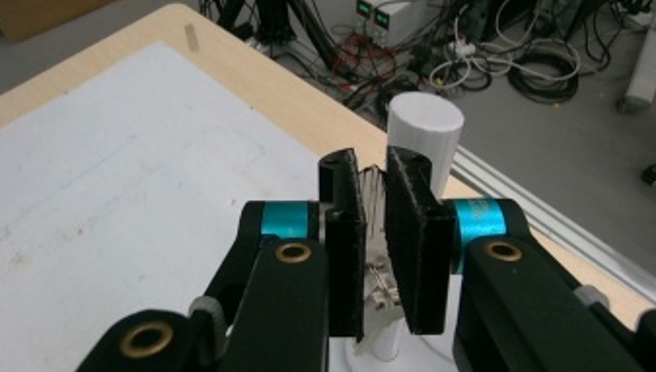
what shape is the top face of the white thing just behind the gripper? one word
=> round
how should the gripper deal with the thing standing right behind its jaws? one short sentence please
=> approach it slowly and grip it gently so it doesn't tip over.
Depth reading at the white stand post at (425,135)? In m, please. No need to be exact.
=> 0.11 m.
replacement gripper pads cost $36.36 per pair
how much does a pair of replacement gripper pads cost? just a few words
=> $36.36 per pair
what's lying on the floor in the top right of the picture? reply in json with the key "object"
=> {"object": "cables"}
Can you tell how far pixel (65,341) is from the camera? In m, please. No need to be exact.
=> Roughly 0.34 m.
